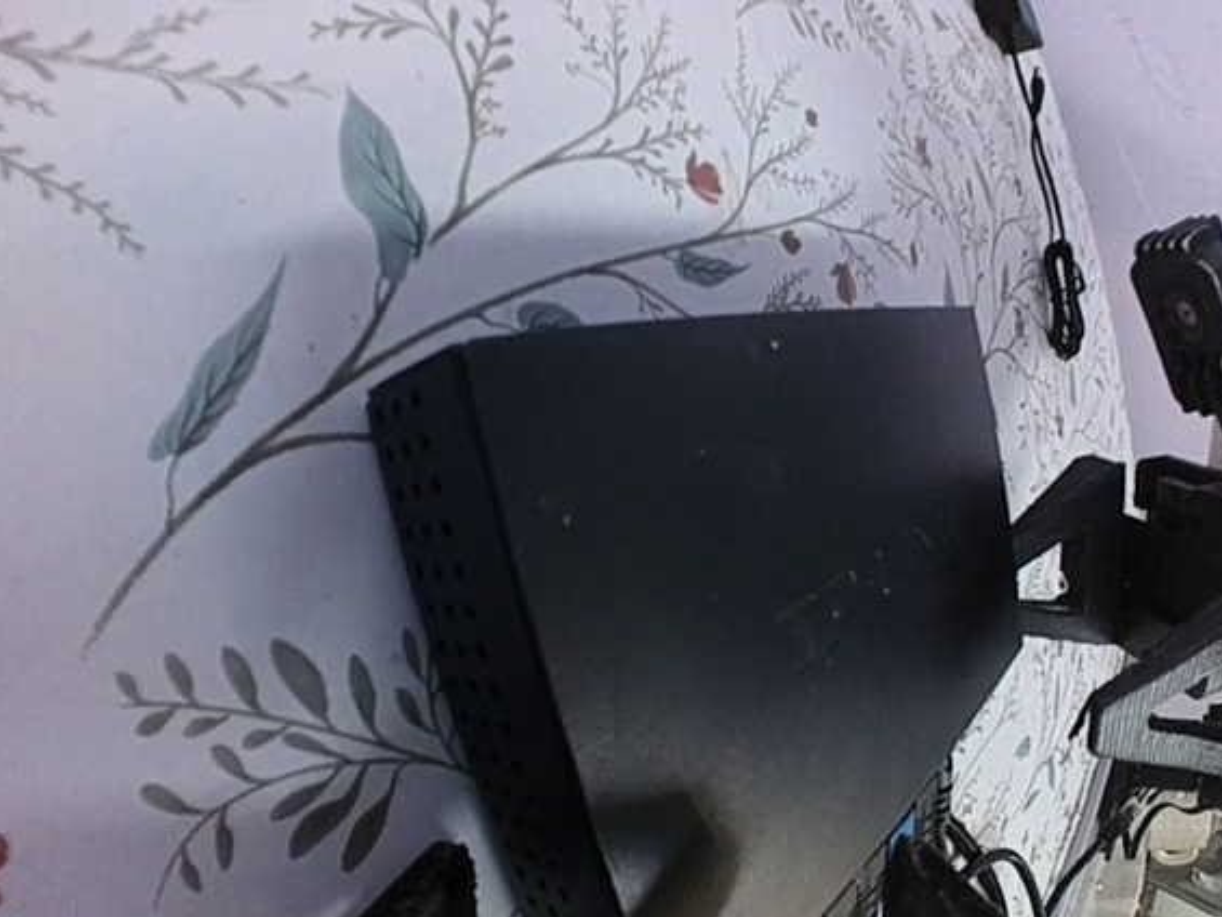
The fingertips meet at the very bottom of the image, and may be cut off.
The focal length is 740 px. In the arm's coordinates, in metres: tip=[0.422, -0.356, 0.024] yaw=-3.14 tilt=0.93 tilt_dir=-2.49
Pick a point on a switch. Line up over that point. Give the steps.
Switch: at (706, 585)
Spot straight below the gripper: (679, 881)
Error right in the image ≈ 0.002 m
Error up in the image ≈ 0.042 m
Image right, in the arm's axes = (cos(yaw), sin(yaw)) = (cos(-3.14), sin(-3.14)) = (-1.000, -0.002)
Image up, in the arm's axes = (-sin(yaw), cos(yaw)) = (0.002, -1.000)
Move = error right × image right + error up × image up = 0.002 × (-1.000, -0.002) + 0.042 × (0.002, -1.000) = (-0.002, -0.042) m
Target = tip + move = (0.422, -0.356) + (-0.002, -0.042) = (0.420, -0.398) m
Distance to move = √((-0.002)² + (-0.042)²) = 0.042 m
Lined up before the move (within 0.02 m)? 0.042 ≥ 0.02, so no
